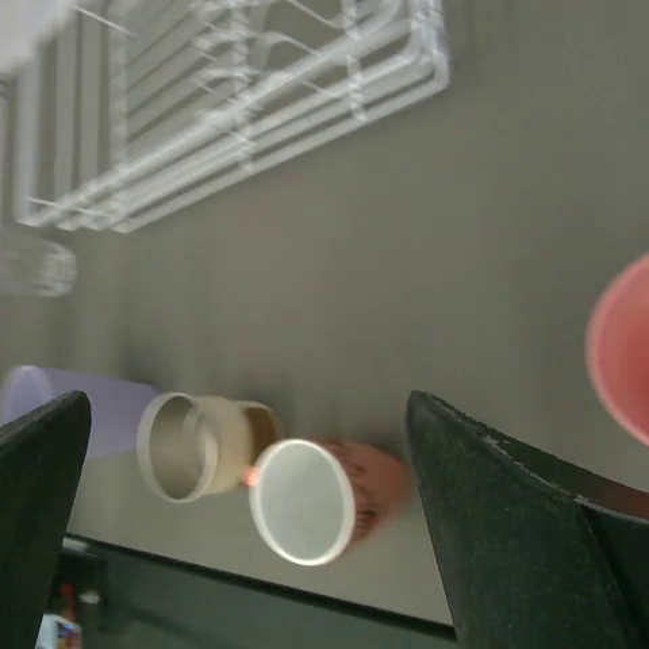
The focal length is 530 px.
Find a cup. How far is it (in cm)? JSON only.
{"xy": [321, 494], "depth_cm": 32.5}
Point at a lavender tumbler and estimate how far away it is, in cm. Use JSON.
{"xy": [119, 402], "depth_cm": 47.1}
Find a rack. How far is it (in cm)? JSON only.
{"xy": [222, 88], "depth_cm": 49.2}
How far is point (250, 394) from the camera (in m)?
0.441
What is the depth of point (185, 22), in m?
0.549
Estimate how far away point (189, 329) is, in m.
0.500
